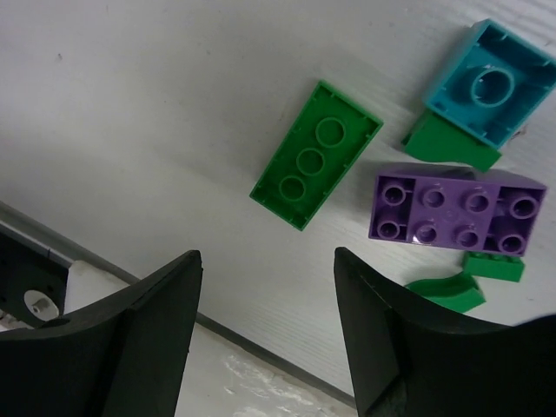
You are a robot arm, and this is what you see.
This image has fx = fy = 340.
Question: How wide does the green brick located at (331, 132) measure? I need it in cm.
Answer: 3.1 cm, roughly.

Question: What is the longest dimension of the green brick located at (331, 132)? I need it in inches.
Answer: Approximately 2.4 in.

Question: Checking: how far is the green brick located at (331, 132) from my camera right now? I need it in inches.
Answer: Close to 5.9 in.

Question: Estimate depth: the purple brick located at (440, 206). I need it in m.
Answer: I'd say 0.136 m.

